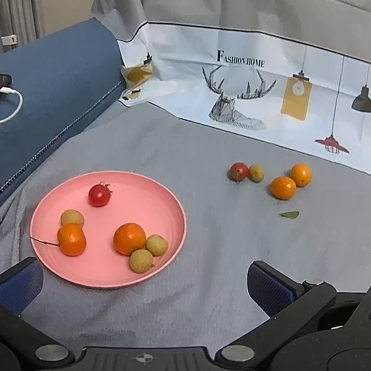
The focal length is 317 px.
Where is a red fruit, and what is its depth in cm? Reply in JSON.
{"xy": [99, 196], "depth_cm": 43.4}
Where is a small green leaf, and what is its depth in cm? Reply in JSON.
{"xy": [289, 213], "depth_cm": 44.1}
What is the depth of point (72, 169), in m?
0.489
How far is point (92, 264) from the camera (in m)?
0.368
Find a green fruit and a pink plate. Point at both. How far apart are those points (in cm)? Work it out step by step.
Green fruit: pixel (257, 172), depth ≈ 49.4 cm
Pink plate: pixel (81, 271), depth ≈ 36.0 cm
Gap in the image plane ≈ 28.6 cm
Depth gap = 49.4 - 36.0 = 13.4 cm
Total distance = sqrt(gap in the image plane^2 + depth gap^2) = sqrt(28.6^2 + 13.4^2) = 31.6 cm
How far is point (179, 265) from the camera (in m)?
0.376
